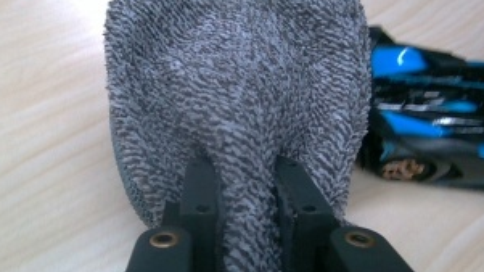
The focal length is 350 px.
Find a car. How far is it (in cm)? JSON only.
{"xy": [457, 134], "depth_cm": 14.5}
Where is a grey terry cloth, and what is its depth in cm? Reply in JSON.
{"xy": [237, 57], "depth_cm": 9.9}
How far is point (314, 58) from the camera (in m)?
0.103
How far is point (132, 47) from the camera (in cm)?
10.2
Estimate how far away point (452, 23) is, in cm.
22.3
